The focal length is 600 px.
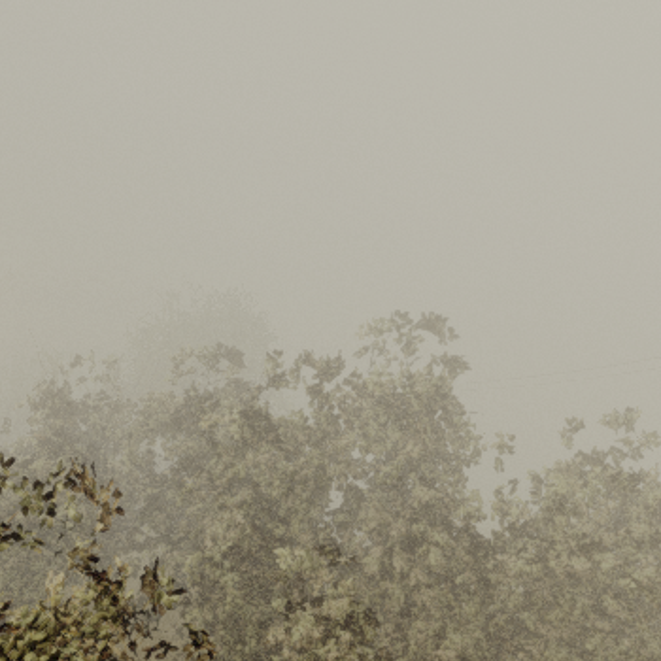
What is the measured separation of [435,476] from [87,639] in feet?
30.3

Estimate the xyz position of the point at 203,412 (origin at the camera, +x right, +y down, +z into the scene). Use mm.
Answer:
(-2637, 1742, 12410)

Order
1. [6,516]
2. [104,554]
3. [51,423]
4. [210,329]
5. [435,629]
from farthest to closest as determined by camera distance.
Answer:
[210,329], [51,423], [104,554], [6,516], [435,629]

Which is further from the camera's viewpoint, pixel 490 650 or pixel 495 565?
pixel 495 565

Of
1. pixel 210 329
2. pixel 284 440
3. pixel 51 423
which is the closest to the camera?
pixel 284 440

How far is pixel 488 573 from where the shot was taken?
34.9ft

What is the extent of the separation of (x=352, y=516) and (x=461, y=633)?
10.5ft

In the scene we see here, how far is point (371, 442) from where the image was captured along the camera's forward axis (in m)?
12.2

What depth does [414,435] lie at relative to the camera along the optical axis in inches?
460

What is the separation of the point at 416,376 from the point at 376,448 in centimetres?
157

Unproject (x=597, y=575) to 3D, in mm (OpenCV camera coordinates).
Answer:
(4816, 4464, 11042)

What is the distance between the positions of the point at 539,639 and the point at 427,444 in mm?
3848

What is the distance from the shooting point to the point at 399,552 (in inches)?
402

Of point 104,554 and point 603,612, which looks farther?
point 104,554

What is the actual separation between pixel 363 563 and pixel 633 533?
4416mm

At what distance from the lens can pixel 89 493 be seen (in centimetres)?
365

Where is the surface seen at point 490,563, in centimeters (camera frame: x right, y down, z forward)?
(266, 395, 1020)

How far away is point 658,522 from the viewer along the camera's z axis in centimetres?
1155

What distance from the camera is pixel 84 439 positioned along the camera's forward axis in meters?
18.2

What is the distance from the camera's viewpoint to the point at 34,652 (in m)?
3.40

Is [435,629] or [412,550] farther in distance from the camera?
[412,550]
